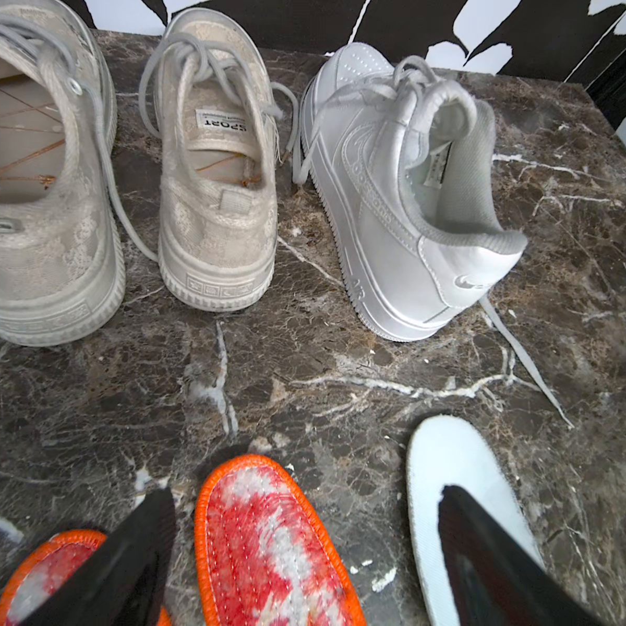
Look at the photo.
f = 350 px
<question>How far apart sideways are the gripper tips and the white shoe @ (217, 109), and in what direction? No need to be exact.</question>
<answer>0.06 meters to the left, roughly.</answer>
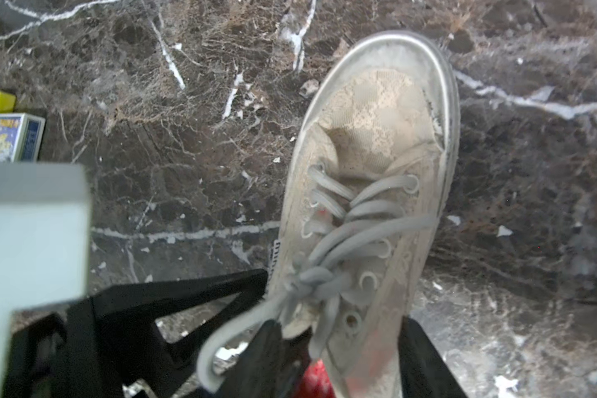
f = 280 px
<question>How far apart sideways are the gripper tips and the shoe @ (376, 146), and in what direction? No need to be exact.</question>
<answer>0.02 meters to the right, roughly.</answer>
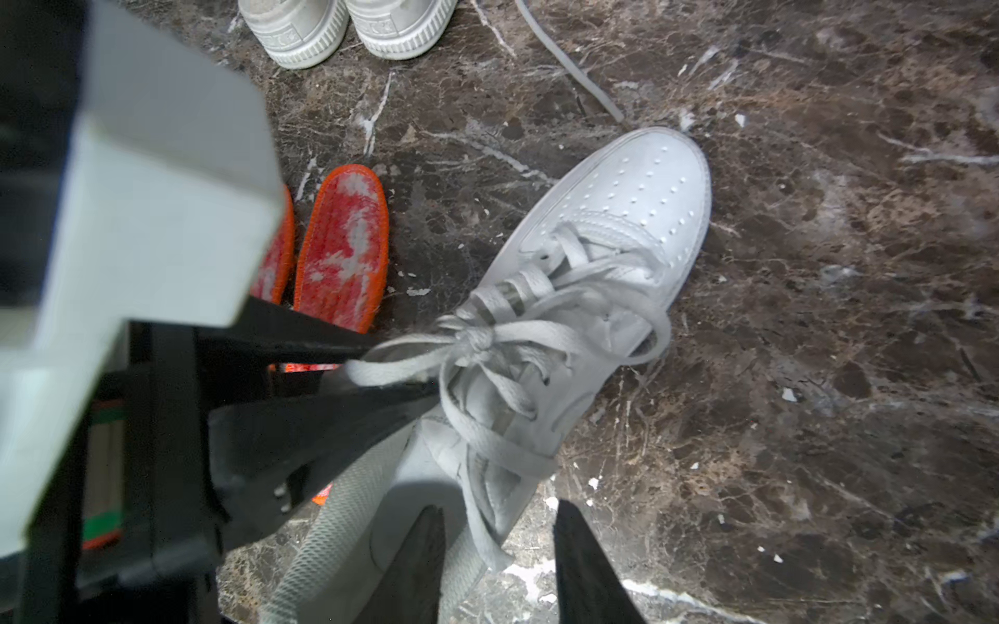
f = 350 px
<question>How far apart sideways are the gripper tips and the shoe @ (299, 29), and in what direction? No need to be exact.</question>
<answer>0.16 meters to the left, roughly.</answer>
